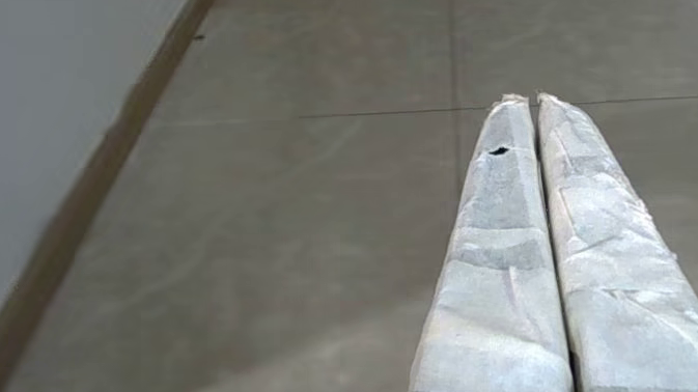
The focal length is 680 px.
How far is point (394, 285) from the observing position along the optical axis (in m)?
0.987

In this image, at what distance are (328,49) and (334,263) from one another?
2.067ft

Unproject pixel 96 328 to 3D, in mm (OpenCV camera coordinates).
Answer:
(-338, 180, 1021)

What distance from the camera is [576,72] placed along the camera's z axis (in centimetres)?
132.2

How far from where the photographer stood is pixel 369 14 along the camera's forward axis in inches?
63.19

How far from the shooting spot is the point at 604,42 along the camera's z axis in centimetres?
138.8

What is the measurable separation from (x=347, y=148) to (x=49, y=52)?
484mm

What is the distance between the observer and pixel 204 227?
1138 millimetres

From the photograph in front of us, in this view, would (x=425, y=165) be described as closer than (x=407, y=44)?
Yes

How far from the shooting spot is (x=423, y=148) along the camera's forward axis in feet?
3.959

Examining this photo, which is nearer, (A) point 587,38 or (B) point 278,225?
(B) point 278,225

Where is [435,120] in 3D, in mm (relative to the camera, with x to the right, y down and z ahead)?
(164, -142, 1265)

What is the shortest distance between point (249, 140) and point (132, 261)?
0.308 m

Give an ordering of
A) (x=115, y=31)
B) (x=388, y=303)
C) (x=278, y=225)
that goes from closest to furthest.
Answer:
(x=388, y=303) < (x=278, y=225) < (x=115, y=31)

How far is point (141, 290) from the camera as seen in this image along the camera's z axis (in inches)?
41.76

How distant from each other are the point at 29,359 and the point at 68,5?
1.782ft

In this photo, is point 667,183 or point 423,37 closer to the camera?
point 667,183

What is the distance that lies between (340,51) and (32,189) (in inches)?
26.82

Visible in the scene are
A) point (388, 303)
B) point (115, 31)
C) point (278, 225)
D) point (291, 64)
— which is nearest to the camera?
point (388, 303)

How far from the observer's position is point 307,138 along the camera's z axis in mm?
1273

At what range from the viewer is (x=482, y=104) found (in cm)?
125.1

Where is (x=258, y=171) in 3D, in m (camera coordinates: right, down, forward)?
(-0.150, -0.044, 1.221)

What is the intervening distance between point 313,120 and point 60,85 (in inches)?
16.46
